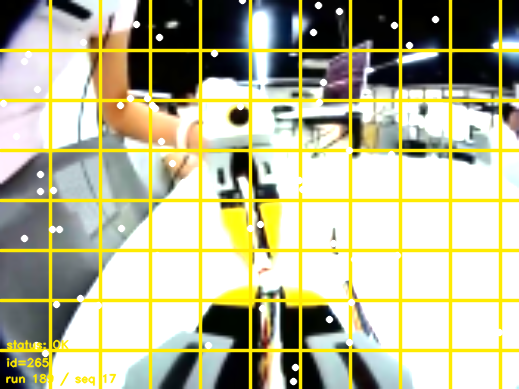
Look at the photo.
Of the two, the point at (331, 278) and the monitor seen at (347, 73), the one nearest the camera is the point at (331, 278).
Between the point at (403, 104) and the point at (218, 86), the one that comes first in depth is the point at (218, 86).
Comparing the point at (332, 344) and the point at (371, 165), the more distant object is the point at (371, 165).
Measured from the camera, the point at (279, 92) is 213 inches away.
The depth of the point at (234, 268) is 7 inches.
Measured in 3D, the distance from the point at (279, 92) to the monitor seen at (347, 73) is 219 inches.
